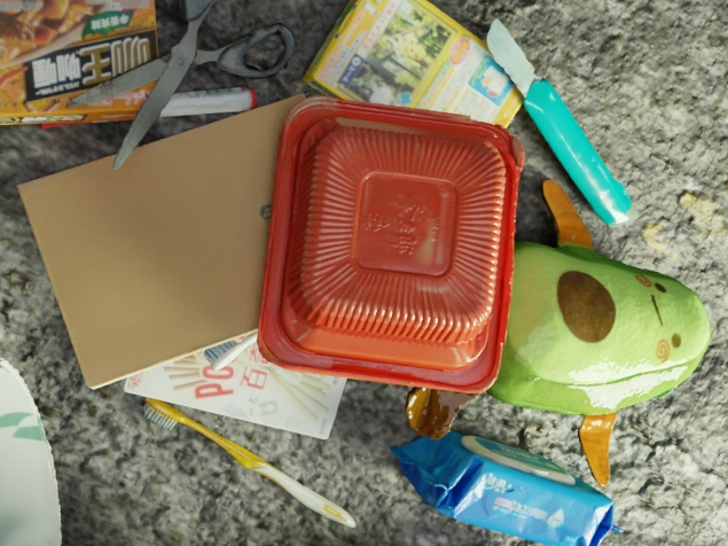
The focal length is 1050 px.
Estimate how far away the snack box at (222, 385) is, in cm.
75.0
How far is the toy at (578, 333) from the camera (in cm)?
75.2
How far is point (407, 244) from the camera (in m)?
0.634
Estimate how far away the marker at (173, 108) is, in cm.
70.4
